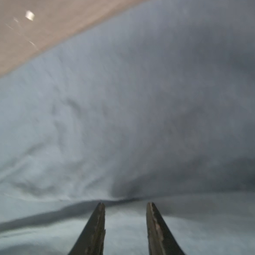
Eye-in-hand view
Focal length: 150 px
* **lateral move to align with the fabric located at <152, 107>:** 0.019 m to the right.
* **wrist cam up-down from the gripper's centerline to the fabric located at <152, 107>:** 0.053 m up.
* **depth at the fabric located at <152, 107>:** 0.100 m.
